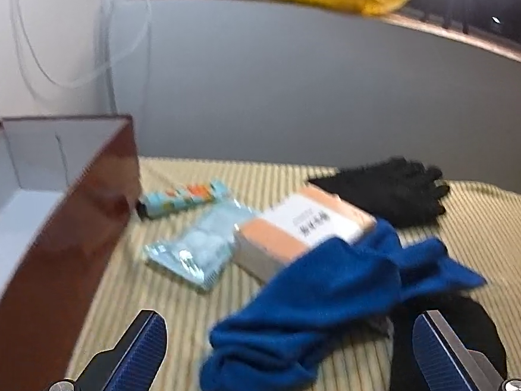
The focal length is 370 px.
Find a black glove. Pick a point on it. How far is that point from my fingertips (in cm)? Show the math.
Where the fingertips would meet: pixel (289, 310), depth ~ 13.1 cm
Black glove: pixel (386, 189), depth ~ 43.6 cm
Ahead = object depth - fingertip depth = 43.6 - 13.1 = 30.5 cm
Right of the fingertips ~ 11.7 cm
Down from the fingertips ~ -6.6 cm
Straight-line distance = sqrt(ahead**2 + right**2 + down**2) = sqrt(30.5**2 + 11.7**2 + (-6.6)**2) = 33.3 cm
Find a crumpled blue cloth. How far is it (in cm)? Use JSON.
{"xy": [327, 308], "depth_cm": 26.3}
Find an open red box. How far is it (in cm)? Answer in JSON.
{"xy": [59, 249], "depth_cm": 21.6}
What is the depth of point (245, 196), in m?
0.422
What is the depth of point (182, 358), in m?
0.249
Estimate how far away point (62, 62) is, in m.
0.463
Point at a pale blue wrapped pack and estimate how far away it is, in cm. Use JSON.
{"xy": [196, 249], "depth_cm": 32.8}
